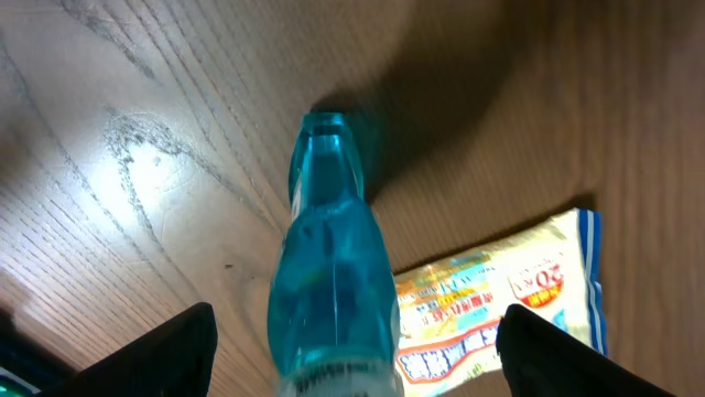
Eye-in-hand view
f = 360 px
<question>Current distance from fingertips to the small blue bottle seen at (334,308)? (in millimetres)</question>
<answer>7 mm</answer>
